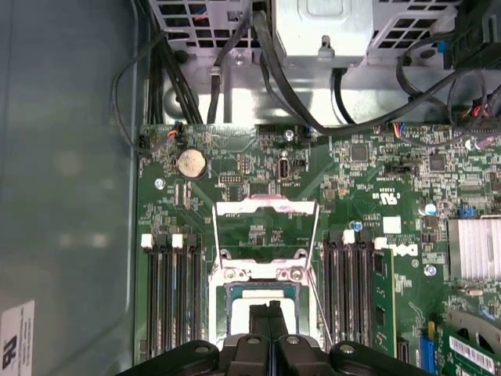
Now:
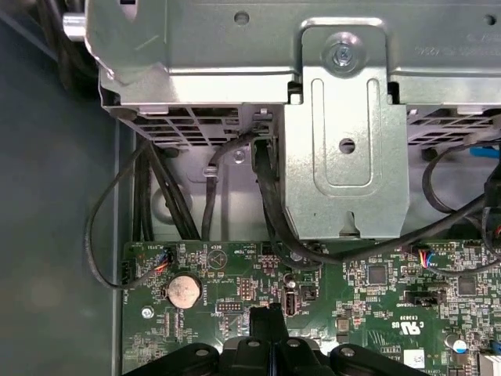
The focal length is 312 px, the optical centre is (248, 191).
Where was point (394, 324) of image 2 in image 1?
[374, 195]
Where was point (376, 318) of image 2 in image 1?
[358, 190]
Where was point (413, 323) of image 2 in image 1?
[391, 195]
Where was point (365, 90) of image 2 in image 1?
out of view
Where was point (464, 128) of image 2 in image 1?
[426, 9]
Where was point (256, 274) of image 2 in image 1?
[254, 151]
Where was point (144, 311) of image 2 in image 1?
[156, 182]
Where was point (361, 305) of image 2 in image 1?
[345, 178]
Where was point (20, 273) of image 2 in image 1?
[69, 75]
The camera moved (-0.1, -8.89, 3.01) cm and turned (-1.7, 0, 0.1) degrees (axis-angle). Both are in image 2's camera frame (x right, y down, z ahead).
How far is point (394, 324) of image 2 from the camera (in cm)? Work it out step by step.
Same point in image 1: (374, 195)
Lens distortion: small
Corrected for the turn = (374, 195) rotated by (1.7, 0, -0.1) degrees = (374, 186)
Disparity in y = 186 - 324 = -138 px
Pixels from centre = 186 - 191 = -5 px
Depth = (focal length * move down - pixels from centre * move ahead) / disparity = (312 * (-8.89) - (-5) * 3.01) / (-138) = (-2773.68 - (-15.05)) / (-138) = -2758.63 / (-138) = 20.0 cm
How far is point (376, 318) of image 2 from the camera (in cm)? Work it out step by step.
Same point in image 1: (358, 190)
Lens distortion: small
Corrected for the turn = (358, 190) rotated by (1.7, 0, -0.1) degrees = (358, 181)
Disparity in y = 181 - 318 = -137 px
Pixels from centre = 181 - 191 = -10 px
Depth = (focal length * move down - pixels from centre * move ahead) / disparity = (312 * (-8.89) - (-10) * 3.01) / (-137) = (-2773.68 - (-30.1)) / (-137) = -2743.58 / (-137) = 20.0 cm
